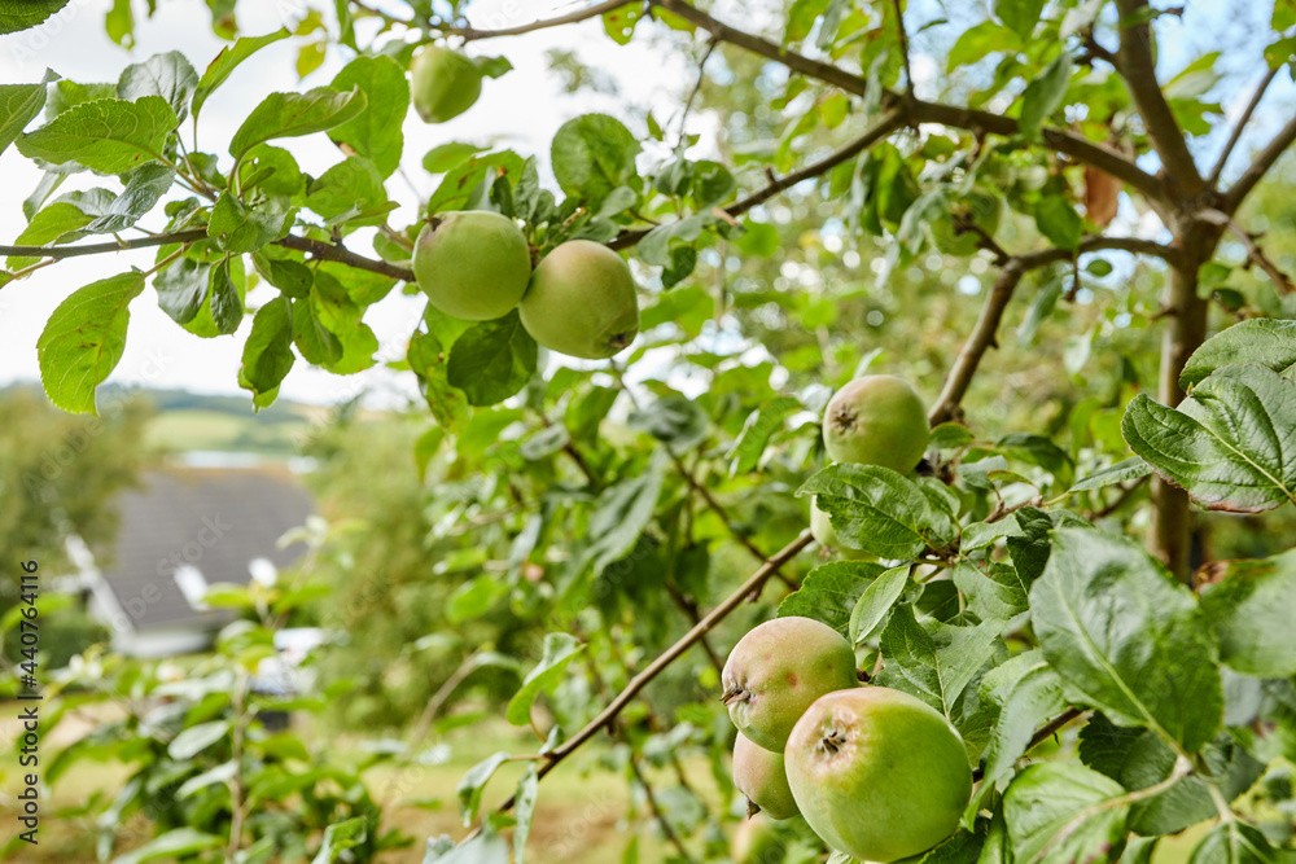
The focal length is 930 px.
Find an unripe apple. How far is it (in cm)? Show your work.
Position in the image: (783, 676)
Endpoints: (734, 720), (836, 631)
Apparent span = √((836 - 734)² + (720 - 631)²) = 135 px
Physical span ≈ 5.9 cm
Depth = focal length × physical span / apparent span = 930 × 5.9 / 135 = 40.6 cm
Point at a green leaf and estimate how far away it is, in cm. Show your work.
Position in the image: (1126, 637)
Endpoints: (1054, 531), (1209, 738)
Apparent span = √((1209 - 1054)² + (738 - 531)²) = 259 px
Physical span ≈ 8.1 cm
Depth = focal length × physical span / apparent span = 930 × 8.1 / 259 = 29.1 cm
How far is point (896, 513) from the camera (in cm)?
42.5
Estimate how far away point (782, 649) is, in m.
0.404
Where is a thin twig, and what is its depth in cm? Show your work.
Position in the image: (670, 658)
Endpoints: (473, 834), (808, 534)
Apparent span = √((808 - 473)² + (834 - 534)²) = 450 px
Physical span ≈ 25.7 cm
Depth = focal length × physical span / apparent span = 930 × 25.7 / 450 = 53.1 cm
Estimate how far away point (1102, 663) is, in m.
0.293
